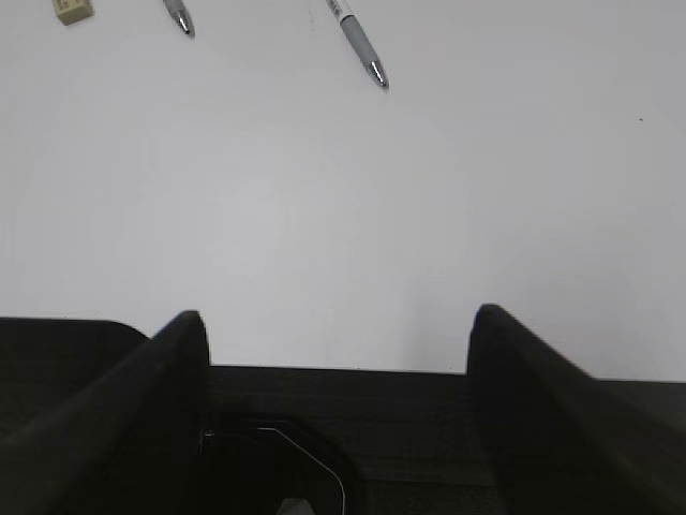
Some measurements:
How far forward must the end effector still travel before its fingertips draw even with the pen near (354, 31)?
27.5 centimeters
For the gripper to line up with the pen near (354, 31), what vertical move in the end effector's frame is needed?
up: 5.2 centimeters
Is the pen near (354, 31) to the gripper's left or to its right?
right
